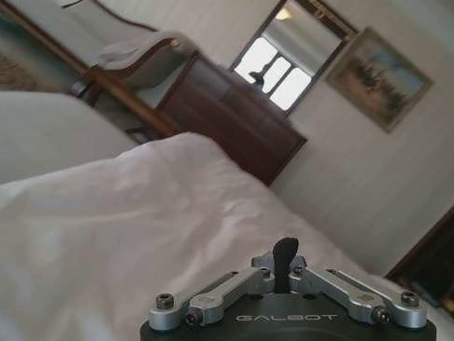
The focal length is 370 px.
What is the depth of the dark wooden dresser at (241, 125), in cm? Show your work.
Physical span ≈ 108.0 cm
Edges: (177, 80), (289, 159)
Span in pixels = √((289 - 177)² + (159 - 80)²) = 137 px
Depth = focal length · physical span / span in pixels = 370 · 108.0 / 137 = 291.7 cm
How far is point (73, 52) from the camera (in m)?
2.571
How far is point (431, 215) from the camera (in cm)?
344.3
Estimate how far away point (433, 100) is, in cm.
323.8
